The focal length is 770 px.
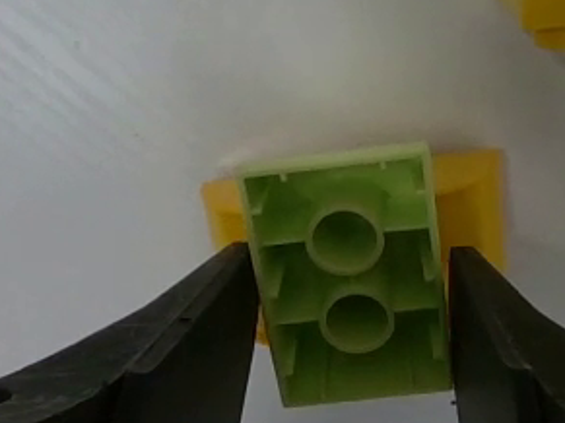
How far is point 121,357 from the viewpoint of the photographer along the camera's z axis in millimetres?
93

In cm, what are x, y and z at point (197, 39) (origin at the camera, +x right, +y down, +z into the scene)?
(-1.7, -3.5, 15.7)

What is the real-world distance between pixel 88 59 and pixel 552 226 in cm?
10.6

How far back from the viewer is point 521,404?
2.92 inches

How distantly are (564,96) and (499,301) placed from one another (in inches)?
2.55

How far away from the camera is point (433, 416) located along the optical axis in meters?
0.19

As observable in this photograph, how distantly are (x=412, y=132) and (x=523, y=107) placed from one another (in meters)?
0.02

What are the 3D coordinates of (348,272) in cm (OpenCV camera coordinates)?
(1.1, 1.0, 13.0)

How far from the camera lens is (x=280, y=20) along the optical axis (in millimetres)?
153

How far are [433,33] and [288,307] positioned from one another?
6.2cm

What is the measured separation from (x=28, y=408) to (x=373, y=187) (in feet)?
0.24

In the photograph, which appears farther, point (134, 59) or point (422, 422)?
point (422, 422)

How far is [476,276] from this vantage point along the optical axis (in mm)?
120

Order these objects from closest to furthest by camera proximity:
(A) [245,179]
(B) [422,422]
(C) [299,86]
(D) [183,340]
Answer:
(D) [183,340], (A) [245,179], (C) [299,86], (B) [422,422]

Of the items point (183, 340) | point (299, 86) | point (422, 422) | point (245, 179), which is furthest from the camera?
point (422, 422)

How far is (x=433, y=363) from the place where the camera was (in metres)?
0.14

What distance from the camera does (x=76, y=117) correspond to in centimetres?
16.7

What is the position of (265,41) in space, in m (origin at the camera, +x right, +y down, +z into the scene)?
(-0.003, -0.035, 0.155)

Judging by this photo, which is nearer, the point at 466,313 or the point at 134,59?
the point at 466,313

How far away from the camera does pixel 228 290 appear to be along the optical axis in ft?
0.41

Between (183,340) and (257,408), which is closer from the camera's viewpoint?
(183,340)

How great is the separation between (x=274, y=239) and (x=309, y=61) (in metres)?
0.04

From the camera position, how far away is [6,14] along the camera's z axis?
159mm
